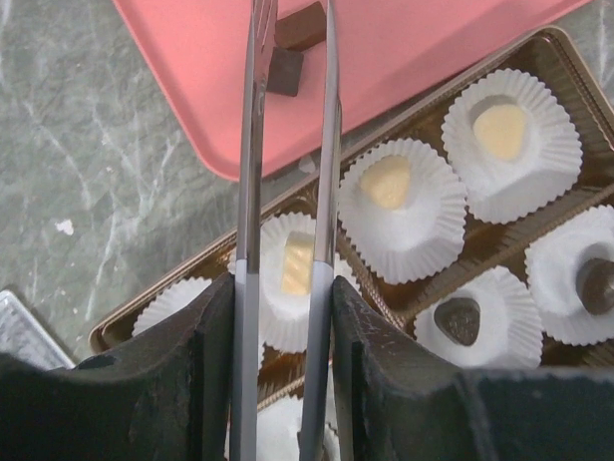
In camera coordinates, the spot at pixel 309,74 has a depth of 28.1 cm.
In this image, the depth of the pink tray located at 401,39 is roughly 27.5 cm.
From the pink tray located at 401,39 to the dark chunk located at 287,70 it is 7.7 cm.
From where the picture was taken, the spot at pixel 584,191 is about 25.0 cm away.
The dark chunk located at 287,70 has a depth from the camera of 26.5 cm.
